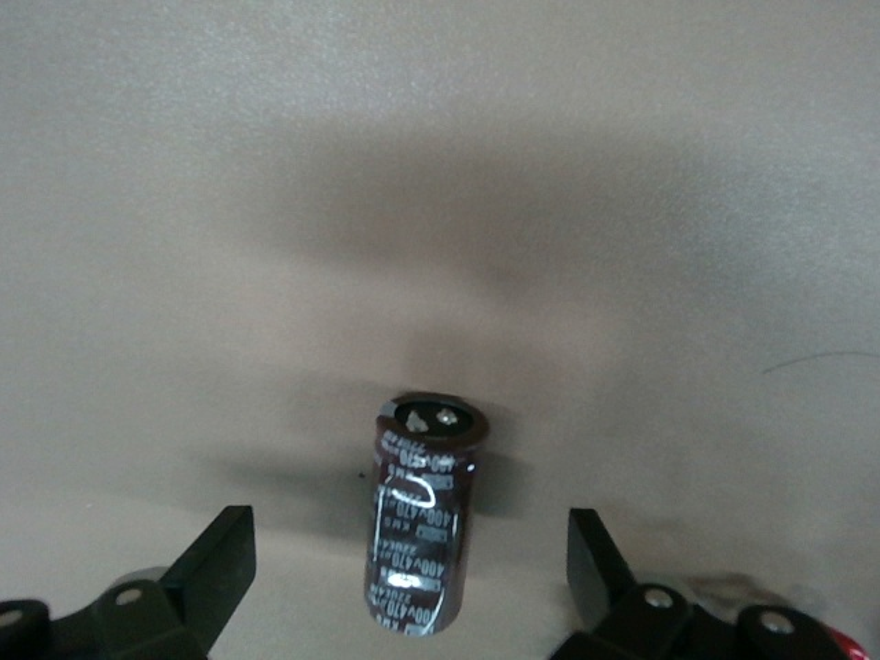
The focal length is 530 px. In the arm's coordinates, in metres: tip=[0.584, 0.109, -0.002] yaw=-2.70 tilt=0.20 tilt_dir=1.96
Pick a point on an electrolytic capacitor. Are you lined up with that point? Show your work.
Electrolytic capacitor: at (422, 513)
Where the gripper would land: (410, 537)
Offset right in the picture ≈ 0.006 m
Offset up in the picture ≈ 0.024 m
Picture right, in the arm's axes = (cos(yaw), sin(yaw)) = (cos(-2.70), sin(-2.70)) = (-0.904, -0.427)
Picture up, in the arm's axes = (-sin(yaw), cos(yaw)) = (0.427, -0.904)
Move = offset right × picture right + offset up × picture up = 0.006 × (-0.904, -0.427) + 0.024 × (0.427, -0.904) = (0.005, -0.024) m
Target = tip + move = (0.584, 0.109) + (0.005, -0.024) = (0.589, 0.085) m
Distance to move = √(0.005² + (-0.024)²) = 0.025 m
Lined up (within 0.02 m)? 0.025 ≥ 0.02, so no
